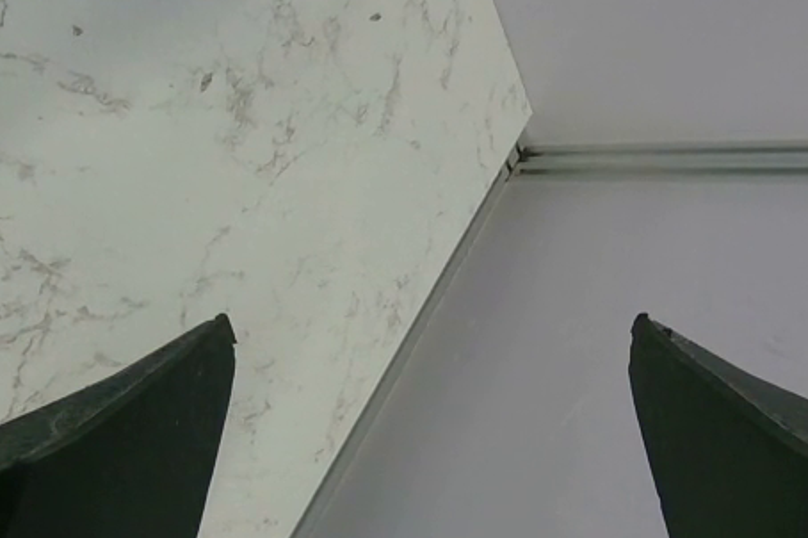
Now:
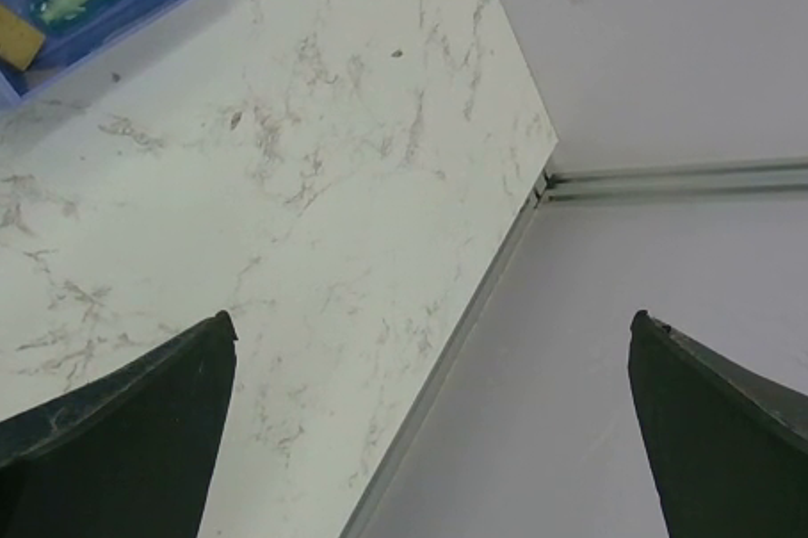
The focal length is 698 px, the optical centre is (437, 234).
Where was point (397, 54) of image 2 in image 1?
[376, 17]
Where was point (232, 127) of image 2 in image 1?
[202, 89]
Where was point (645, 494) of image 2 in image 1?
[611, 473]
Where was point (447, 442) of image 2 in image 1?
[413, 416]
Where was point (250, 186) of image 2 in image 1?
[219, 152]
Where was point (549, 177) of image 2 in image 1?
[521, 149]
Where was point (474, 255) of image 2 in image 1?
[446, 228]
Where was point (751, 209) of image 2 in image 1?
[723, 191]
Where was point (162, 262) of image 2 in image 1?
[126, 231]
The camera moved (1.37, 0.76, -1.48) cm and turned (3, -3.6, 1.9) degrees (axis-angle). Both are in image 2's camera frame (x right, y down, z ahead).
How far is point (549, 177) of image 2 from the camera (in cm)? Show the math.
Match in image 1: (521, 149)
Lens distortion: small
With the camera's turn undone = (521, 149) rotated by (-3, 3.6, -1.9) degrees = (563, 182)
Shift in x = 563 - 549 = 14 px
Pixels from centre = 563 - 437 = 126 px
Depth = (focal length · move right - pixels from centre · move ahead) / shift = (698 · 1.37 - 126 · (-1.48)) / 14 = (956.26 - (-186.48)) / 14 = 1142.74 / 14 = 81.6 cm
